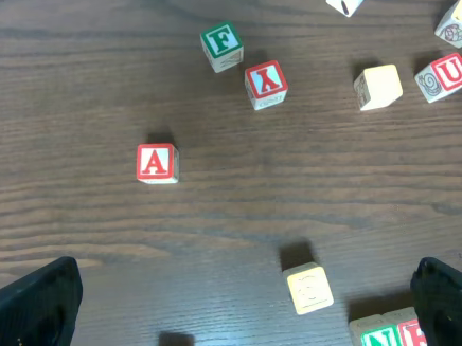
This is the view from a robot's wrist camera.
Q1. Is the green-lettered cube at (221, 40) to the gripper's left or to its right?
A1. left

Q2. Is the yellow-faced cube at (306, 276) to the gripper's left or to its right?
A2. right

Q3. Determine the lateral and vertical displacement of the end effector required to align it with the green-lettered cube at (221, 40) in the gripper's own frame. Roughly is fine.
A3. left: 2 centimetres, up: 3 centimetres

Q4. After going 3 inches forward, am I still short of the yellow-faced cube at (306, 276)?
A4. yes

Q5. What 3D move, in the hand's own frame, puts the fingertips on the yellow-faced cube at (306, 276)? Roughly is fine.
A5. right: 5 centimetres, down: 13 centimetres, forward: 13 centimetres

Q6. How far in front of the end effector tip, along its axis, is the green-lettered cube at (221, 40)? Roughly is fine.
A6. ~25 centimetres

